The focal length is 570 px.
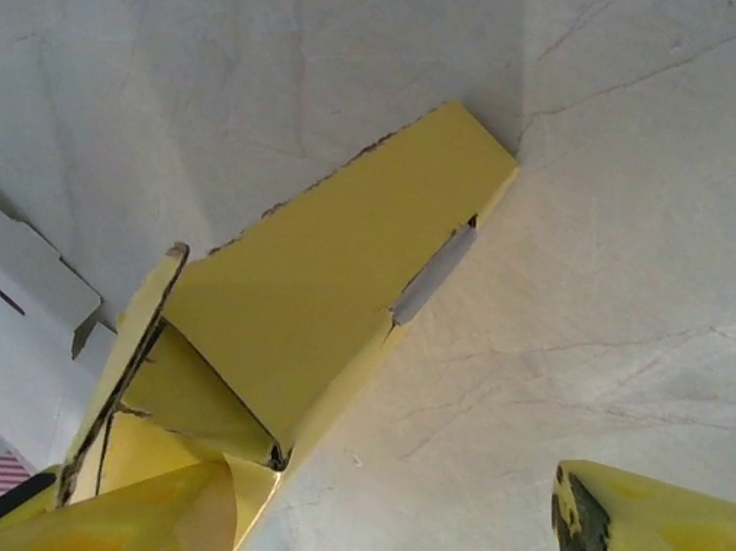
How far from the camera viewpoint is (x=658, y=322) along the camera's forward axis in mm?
182

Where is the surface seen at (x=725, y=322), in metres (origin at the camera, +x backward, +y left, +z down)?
(-0.170, -0.109, 0.014)

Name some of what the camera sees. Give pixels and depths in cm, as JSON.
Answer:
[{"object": "box", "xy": [334, 276], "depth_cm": 11.8}]

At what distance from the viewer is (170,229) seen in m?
0.303

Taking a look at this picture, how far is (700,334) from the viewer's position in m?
0.176

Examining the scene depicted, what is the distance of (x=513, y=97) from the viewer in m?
0.176

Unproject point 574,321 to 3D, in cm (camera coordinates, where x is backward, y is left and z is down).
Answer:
(-19.8, -7.2, 1.6)

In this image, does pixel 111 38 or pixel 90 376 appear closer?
pixel 111 38

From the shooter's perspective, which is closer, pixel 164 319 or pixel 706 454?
pixel 164 319

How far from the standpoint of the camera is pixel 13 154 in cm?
35.7

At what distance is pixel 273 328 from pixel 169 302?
1.9 centimetres

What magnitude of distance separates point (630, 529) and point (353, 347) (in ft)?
0.189

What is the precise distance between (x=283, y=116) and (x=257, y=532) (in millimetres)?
306

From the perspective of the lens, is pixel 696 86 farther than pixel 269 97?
No

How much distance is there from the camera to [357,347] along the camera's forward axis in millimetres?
110

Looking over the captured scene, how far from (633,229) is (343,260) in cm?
10.2

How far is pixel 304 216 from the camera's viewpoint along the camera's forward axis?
0.412 feet

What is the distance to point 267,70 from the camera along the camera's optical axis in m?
0.223
